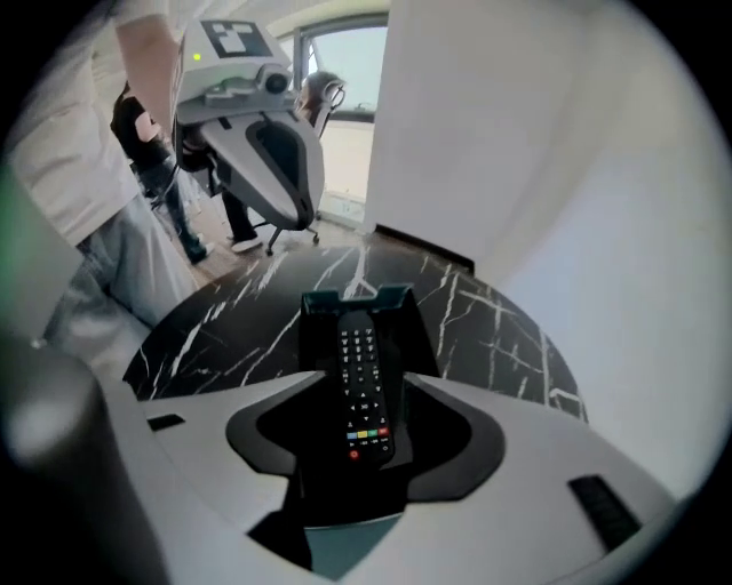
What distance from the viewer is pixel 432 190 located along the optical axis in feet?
3.784

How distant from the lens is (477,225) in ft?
3.775

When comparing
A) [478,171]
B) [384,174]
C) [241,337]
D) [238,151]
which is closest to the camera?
[238,151]

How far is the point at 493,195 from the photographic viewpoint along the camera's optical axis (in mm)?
958

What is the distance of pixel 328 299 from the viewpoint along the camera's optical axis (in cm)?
20.0

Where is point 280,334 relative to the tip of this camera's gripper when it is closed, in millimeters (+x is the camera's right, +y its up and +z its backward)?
(-102, -2, -97)

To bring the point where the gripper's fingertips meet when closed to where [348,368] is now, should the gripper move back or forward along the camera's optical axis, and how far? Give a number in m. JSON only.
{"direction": "forward", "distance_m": 0.062}

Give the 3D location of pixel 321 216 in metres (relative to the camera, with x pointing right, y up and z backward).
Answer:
(-0.462, 0.769, -1.676)

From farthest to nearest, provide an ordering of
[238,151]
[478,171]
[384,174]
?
[384,174] → [478,171] → [238,151]

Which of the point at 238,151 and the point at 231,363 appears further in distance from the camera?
the point at 231,363

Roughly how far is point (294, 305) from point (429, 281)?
215 mm

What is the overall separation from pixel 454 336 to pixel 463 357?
0.031 m

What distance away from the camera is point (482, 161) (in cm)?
85.4

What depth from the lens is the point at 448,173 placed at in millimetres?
1018

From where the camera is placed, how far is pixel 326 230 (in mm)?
1550

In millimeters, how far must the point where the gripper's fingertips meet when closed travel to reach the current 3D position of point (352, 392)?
68

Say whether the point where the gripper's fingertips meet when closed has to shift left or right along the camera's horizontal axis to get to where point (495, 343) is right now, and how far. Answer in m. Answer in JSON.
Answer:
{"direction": "right", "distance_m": 0.202}

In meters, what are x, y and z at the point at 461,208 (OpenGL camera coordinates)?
(0.714, 0.622, -1.137)

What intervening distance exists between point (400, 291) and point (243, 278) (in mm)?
250

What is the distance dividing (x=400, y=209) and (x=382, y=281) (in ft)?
4.301

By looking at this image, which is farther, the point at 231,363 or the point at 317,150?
the point at 231,363

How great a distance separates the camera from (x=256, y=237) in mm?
1337

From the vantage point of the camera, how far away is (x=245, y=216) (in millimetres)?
1167

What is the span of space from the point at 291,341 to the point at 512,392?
12.06 inches

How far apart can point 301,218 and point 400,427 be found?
216 millimetres

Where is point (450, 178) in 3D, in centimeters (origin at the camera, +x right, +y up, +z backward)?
(59.6, 80.3, -104.0)
